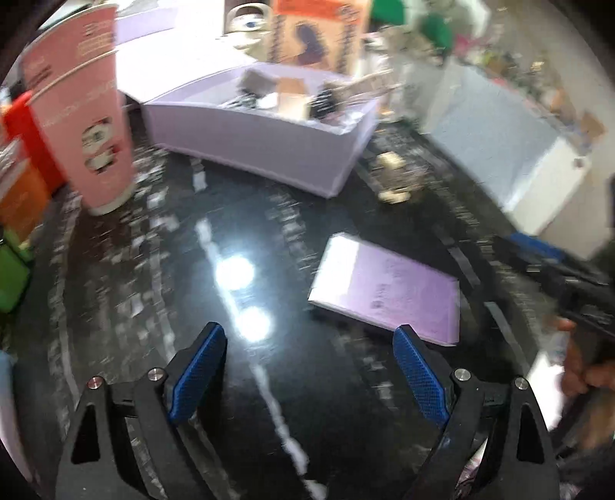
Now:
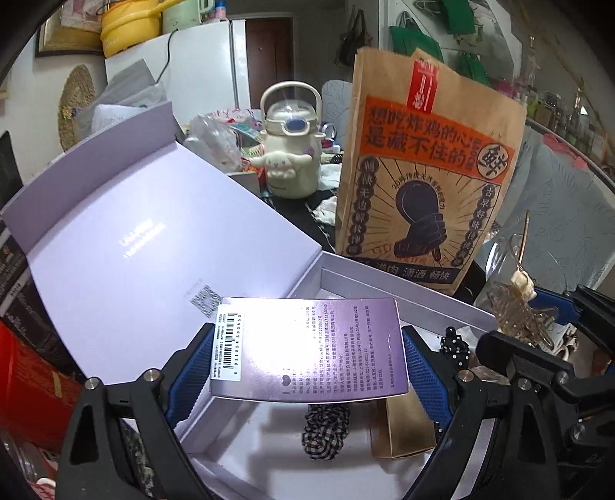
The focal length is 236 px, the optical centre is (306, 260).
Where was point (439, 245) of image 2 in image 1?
[326, 56]
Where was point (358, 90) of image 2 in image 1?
out of view
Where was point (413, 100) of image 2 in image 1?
out of view
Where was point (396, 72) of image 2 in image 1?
out of view
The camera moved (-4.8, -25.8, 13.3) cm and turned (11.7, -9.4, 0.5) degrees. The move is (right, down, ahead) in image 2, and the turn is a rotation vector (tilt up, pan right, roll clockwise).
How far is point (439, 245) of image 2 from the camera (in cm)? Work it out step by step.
Same point in image 1: (326, 56)
Lens distortion: too large to triangulate
Estimated depth ≈ 20.1 cm
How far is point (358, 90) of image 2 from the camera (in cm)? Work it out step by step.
Same point in image 1: out of view, so can't triangulate
Estimated depth ≈ 12.5 cm
